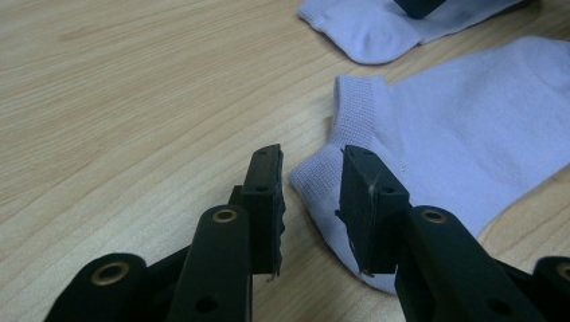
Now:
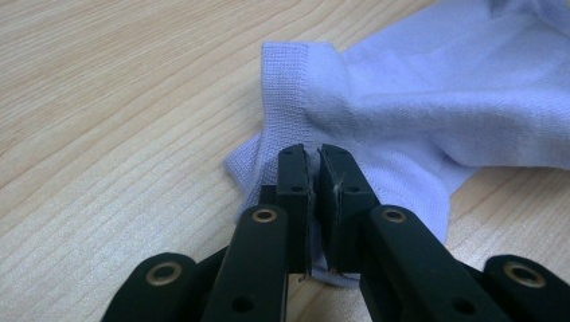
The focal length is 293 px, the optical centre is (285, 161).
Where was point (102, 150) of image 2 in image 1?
[174, 166]
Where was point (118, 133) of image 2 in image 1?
[188, 151]
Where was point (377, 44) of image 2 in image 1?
[420, 86]
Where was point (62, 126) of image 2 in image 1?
[139, 142]
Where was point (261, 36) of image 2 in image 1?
[314, 72]
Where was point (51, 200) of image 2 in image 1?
[130, 208]
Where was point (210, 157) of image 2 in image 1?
hidden
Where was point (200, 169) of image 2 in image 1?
hidden
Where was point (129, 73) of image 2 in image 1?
[198, 98]
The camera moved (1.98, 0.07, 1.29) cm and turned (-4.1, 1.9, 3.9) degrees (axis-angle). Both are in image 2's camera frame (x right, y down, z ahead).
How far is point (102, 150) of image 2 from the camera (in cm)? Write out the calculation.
Match in image 1: (174, 166)
Lens distortion: small
Corrected for the turn = (174, 166) rotated by (4.1, -1.9, -3.9) degrees = (163, 153)
Disparity in x = 163 - 102 = 61 px
Pixels from centre = 163 - 285 = -122 px
Depth = (focal length * move right - pixels from centre * move ahead) / disparity = (293 * 1.98 - (-122) * 1.29) / 61 = (580.14 - (-157.38)) / 61 = 737.52 / 61 = 12.1 cm
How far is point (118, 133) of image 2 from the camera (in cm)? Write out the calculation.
Match in image 1: (188, 151)
Lens distortion: small
Corrected for the turn = (188, 151) rotated by (4.1, -1.9, -3.9) degrees = (175, 137)
Disparity in x = 175 - 118 = 57 px
Pixels from centre = 175 - 285 = -110 px
Depth = (focal length * move right - pixels from centre * move ahead) / disparity = (293 * 1.98 - (-110) * 1.29) / 57 = (580.14 - (-141.9)) / 57 = 722.04 / 57 = 12.7 cm
